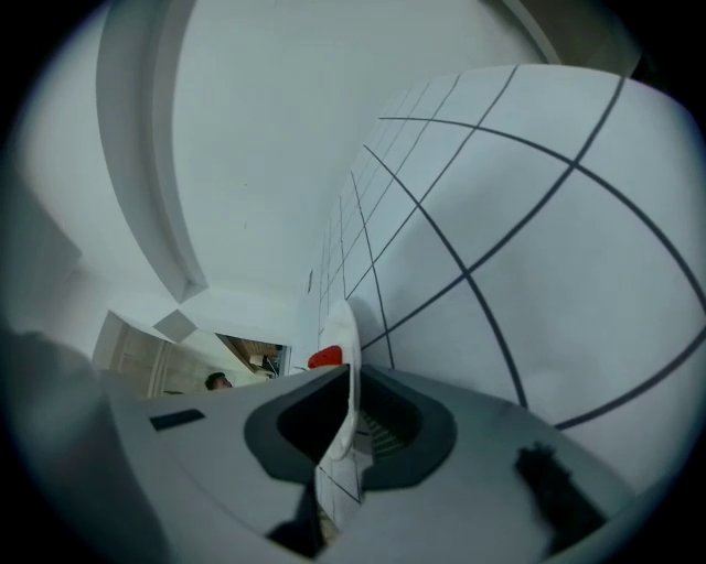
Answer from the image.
Tell me the distance from the viewpoint to the surface at (384, 153). Give it in inches.
Answer:
7.2 inches
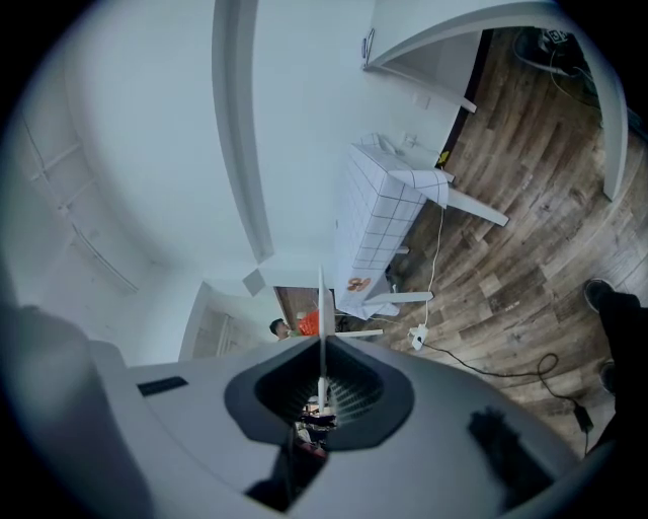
Tell me the distance from the viewpoint to the surface at (213, 353). Give it in inches.
Answer:
107.1 inches
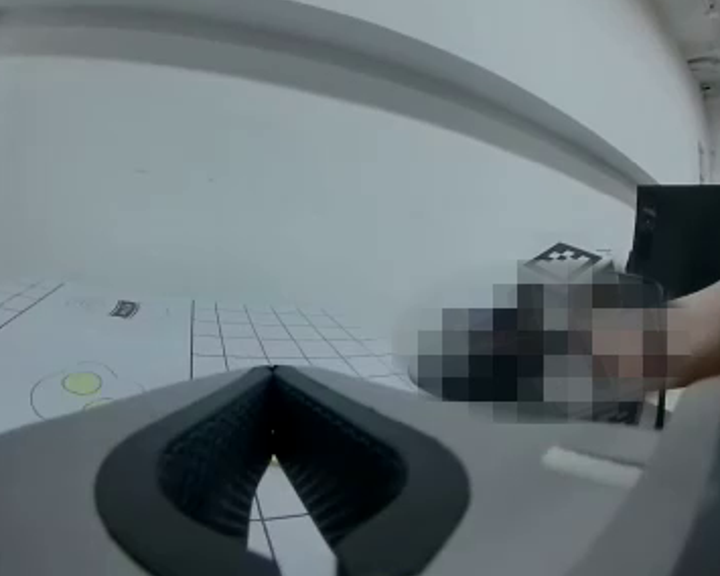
Tell me the distance from the viewpoint to the surface at (189, 108). Give it in inches.
Answer:
22.7 inches
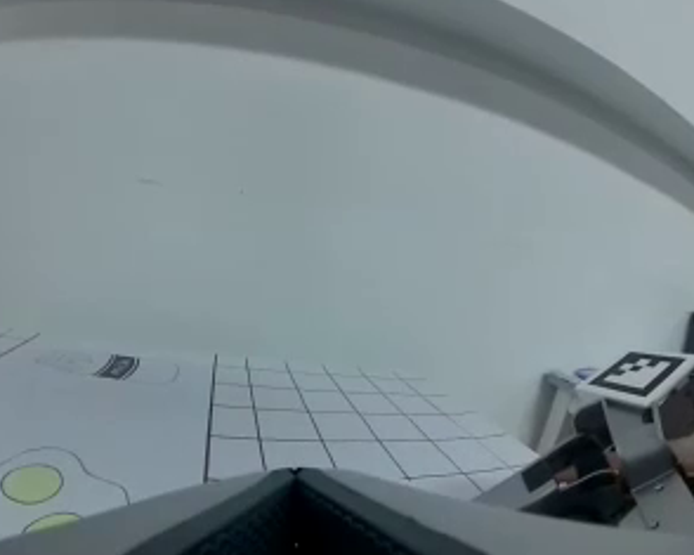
Tell me the distance from the viewpoint to the surface at (551, 390). Give it in inches.
Answer:
33.6 inches
